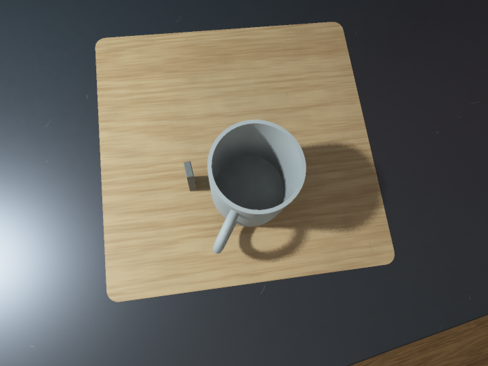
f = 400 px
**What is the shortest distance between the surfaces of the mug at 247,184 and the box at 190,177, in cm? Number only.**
1.6

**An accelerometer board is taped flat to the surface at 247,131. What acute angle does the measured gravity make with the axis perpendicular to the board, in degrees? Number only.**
88

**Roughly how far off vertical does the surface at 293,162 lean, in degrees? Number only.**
2

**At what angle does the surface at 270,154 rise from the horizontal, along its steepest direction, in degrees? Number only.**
88

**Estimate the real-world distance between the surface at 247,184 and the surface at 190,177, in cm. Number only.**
8.4

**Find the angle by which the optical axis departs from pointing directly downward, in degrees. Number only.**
16

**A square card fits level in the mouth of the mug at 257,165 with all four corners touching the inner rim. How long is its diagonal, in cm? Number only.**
9.0

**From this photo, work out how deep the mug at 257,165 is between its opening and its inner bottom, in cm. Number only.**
9.0

